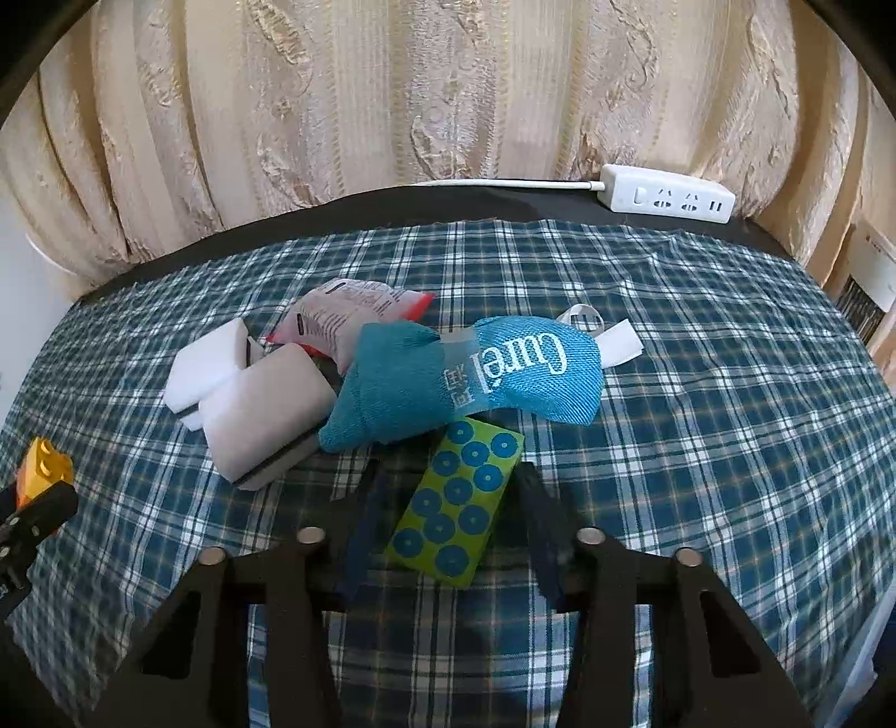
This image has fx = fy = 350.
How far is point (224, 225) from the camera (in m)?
0.325
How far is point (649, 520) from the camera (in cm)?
10.9
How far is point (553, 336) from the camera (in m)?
0.114
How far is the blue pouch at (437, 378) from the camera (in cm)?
12.3
